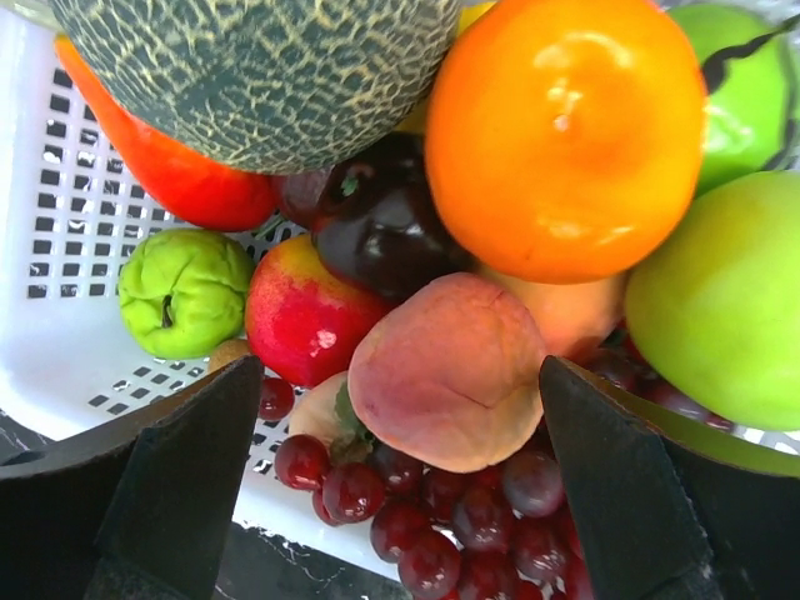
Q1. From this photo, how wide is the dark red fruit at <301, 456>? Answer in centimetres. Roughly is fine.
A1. 2 centimeters

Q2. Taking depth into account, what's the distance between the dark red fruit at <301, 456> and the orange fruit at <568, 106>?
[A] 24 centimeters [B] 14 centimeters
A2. [B] 14 centimeters

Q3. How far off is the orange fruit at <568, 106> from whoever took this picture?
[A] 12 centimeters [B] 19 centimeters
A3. [A] 12 centimeters

